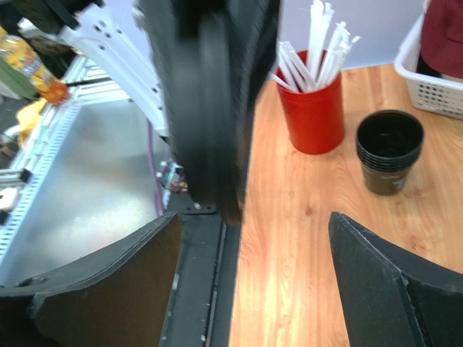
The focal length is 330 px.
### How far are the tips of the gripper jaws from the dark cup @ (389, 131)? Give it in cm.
40.8

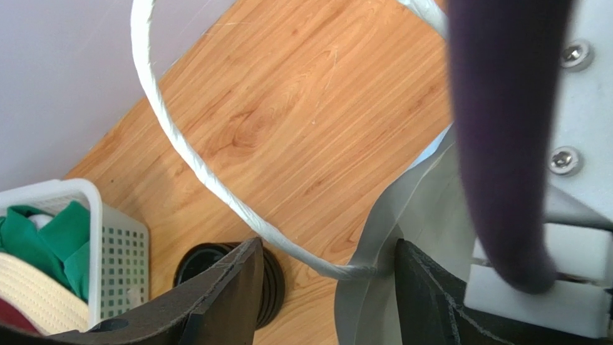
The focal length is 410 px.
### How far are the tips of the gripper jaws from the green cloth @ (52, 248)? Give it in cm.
34.8

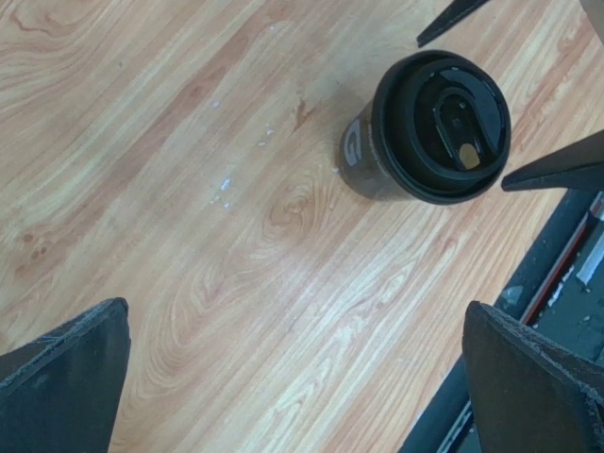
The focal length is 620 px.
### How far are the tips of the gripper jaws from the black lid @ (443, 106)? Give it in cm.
22.6

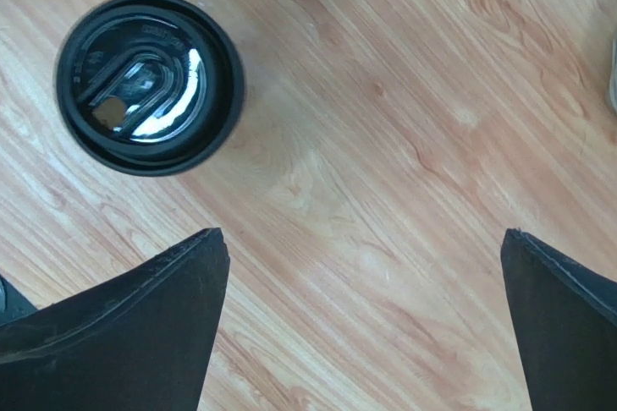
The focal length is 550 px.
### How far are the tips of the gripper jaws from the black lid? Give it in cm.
15.6

